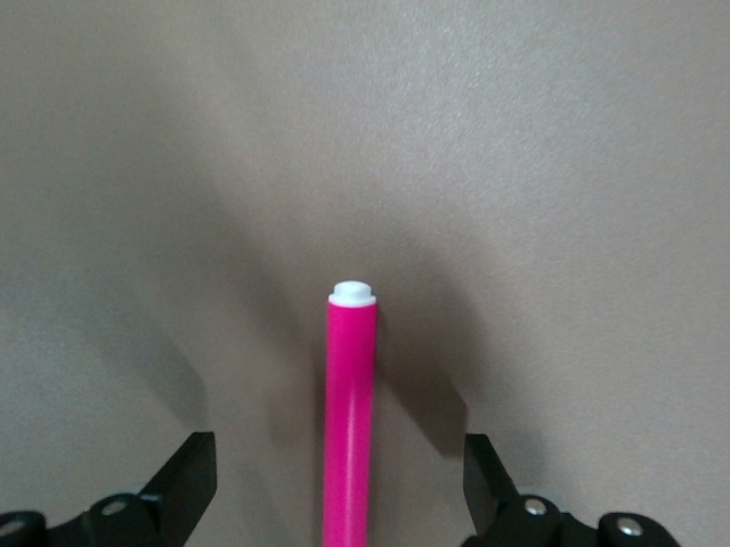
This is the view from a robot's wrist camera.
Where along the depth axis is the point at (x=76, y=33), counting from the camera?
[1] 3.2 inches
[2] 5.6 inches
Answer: [2]
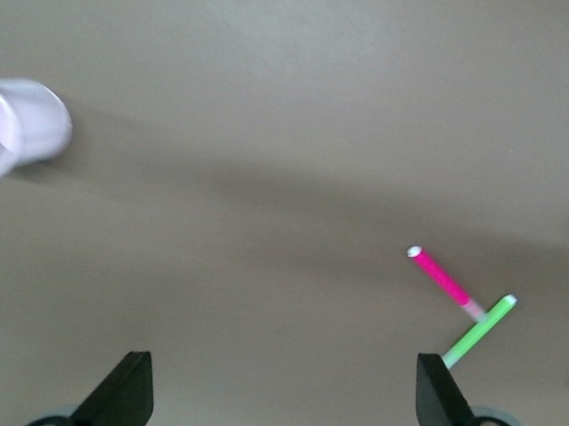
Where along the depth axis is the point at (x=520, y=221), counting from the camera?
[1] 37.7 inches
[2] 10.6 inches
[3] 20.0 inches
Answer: [3]
